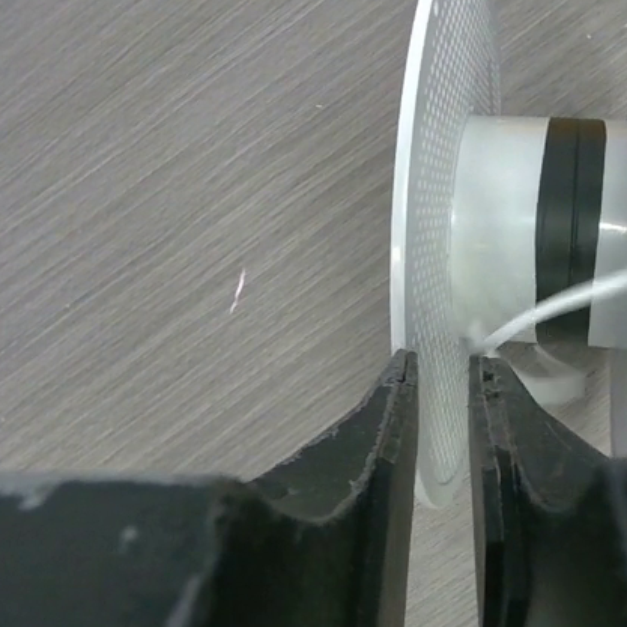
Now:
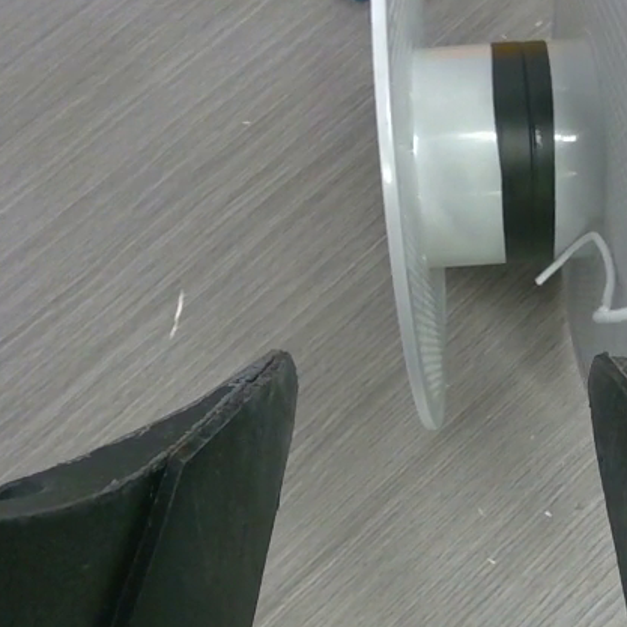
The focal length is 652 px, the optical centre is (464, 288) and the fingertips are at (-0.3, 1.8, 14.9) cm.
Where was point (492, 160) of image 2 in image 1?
[528, 244]
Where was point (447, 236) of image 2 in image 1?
[475, 312]
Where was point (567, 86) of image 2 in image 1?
[619, 174]
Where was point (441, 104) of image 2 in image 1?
[483, 181]
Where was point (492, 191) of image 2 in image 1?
[526, 274]
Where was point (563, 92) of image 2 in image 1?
[613, 180]
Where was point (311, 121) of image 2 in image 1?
[382, 110]
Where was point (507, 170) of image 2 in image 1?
[542, 257]
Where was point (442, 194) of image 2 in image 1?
[474, 272]
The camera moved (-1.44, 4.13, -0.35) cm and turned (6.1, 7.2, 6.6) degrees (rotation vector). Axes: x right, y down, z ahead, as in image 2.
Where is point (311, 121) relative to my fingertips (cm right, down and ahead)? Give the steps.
Same point in image 1: (382, 110)
Lens distortion: small
Corrected for the turn = (382, 110) rotated by (-6.1, -7.2, -6.6) degrees = (284, 194)
Disparity in y = 194 - 121 = 73 px
Pixels from centre = 194 - 288 = -94 px
Depth = (focal length · move down - pixels from centre · move ahead) / disparity = (652 · 4.13 - (-94) · (-0.35)) / 73 = (2692.76 - 32.9) / 73 = 2659.86 / 73 = 36.4 cm
Right of the camera = (x - centre x) · depth / focal length = (311 - 464) · 36.4 / 652 = -8.5 cm
Down from the camera = (y - centre y) · depth / focal length = (121 - 288) · 36.4 / 652 = -9.3 cm
From the fingertips = (right, down, depth) - fingertips = (-8.5, -9.3, 36.4) - (-0.3, 1.8, 14.9) = (-8.2, -11.1, 21.5) cm
Would closing now pinch that exact spot? no
